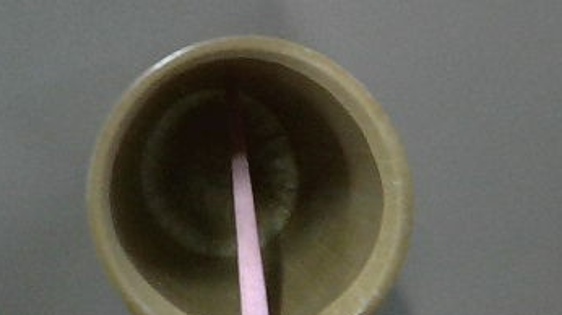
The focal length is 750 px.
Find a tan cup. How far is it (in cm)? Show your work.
Location: (104, 198)
Opposite edges: (90, 210), (411, 191)
Size in pixels = √((411 − 90)² + (210 − 191)²) = 322 px
Actual size ≈ 8.6 cm
Distance from the camera = focal length × actual size / size in pixels = 750 × 8.6 / 322 = 20.0 cm
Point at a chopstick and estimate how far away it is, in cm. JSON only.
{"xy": [249, 293], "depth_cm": 18.5}
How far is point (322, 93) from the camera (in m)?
0.216
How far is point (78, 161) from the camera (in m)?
0.311
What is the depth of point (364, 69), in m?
0.321
